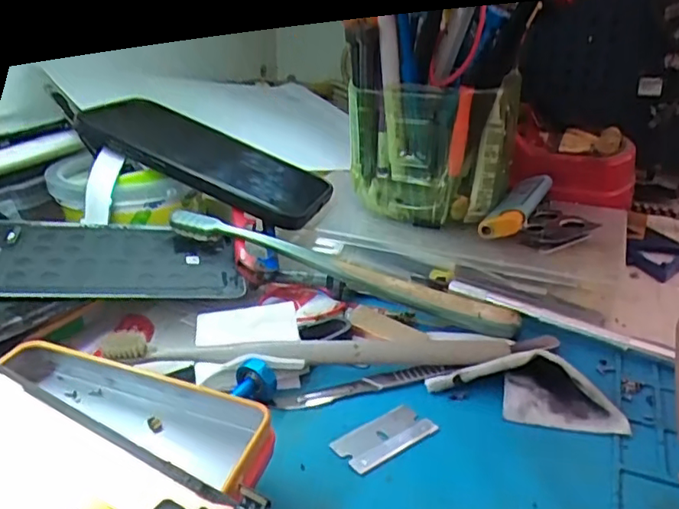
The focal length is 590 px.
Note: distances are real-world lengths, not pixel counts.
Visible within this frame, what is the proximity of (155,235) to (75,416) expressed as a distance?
146mm

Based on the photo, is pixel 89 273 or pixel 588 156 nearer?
pixel 89 273

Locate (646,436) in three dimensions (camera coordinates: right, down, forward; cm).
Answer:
(11.6, 6.9, 22.3)

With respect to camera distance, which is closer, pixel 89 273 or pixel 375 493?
pixel 375 493

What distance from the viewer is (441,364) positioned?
256mm

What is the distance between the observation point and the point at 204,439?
0.207m

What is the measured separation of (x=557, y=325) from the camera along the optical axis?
28.2cm

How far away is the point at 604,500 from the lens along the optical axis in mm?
196

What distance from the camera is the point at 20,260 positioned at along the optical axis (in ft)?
0.887

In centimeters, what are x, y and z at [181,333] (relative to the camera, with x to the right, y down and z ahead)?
(-7.6, 3.8, 28.6)

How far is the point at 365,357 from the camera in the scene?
0.252m

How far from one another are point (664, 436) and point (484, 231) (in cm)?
13.4

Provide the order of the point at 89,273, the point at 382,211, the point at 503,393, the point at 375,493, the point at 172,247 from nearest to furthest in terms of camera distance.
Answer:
the point at 375,493
the point at 503,393
the point at 89,273
the point at 172,247
the point at 382,211

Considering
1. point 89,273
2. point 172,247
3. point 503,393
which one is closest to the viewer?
point 503,393

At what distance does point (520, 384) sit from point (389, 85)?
17.1cm

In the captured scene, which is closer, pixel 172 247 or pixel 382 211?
pixel 172 247

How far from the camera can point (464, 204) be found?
1.076 feet

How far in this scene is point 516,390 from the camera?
241 mm

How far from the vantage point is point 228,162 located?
1.132 ft

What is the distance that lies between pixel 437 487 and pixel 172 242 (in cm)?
18.2

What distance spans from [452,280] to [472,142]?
3.05 inches

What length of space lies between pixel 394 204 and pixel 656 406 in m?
0.169

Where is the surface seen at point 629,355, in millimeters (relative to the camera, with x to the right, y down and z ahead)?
(132, 46, 269)
